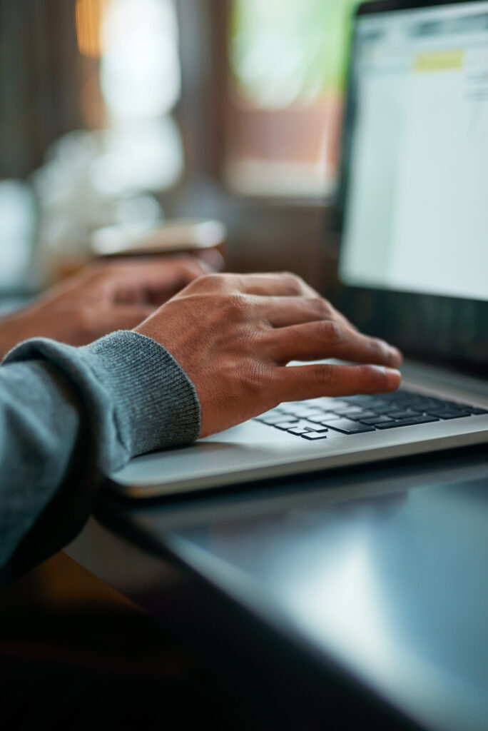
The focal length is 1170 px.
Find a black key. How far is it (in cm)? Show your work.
Position in the image: (407, 422)
Edges: (376, 427), (437, 419)
Span in pixels = sqrt((437 - 376)**2 + (427 - 419)**2) = 62 px
Physical span ~ 2.8 cm
Distance from the camera = focal length * physical span / span in pixels = 1170 * 2.8 / 62 = 52.8 cm
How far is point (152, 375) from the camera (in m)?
0.496
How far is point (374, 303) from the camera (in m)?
0.723
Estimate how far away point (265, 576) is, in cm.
40.3
